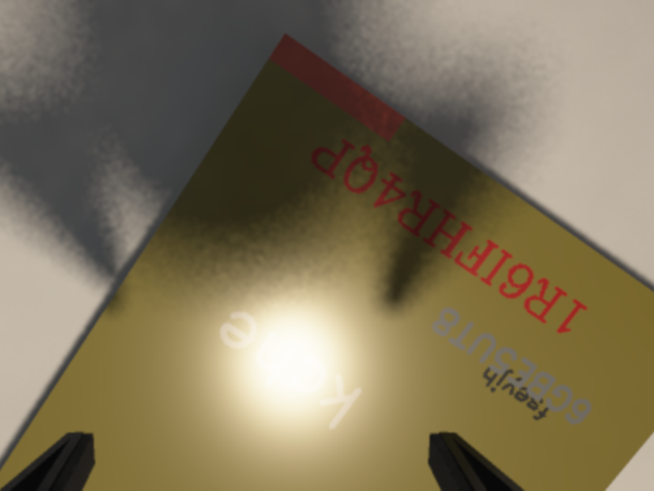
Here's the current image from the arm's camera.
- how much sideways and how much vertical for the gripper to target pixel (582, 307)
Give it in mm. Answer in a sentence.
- In the wrist camera view, aligning the jaws with pixel (582, 307) takes a move of 91mm right and 15mm up.
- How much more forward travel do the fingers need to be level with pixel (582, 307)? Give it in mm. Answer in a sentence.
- For the fingertips to be even with pixel (582, 307), the arm must advance 51mm.
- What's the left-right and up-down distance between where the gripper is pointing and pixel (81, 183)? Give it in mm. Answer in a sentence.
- To aim the arm at pixel (81, 183), jog it 53mm left and 49mm up.
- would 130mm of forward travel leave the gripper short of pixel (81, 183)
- no
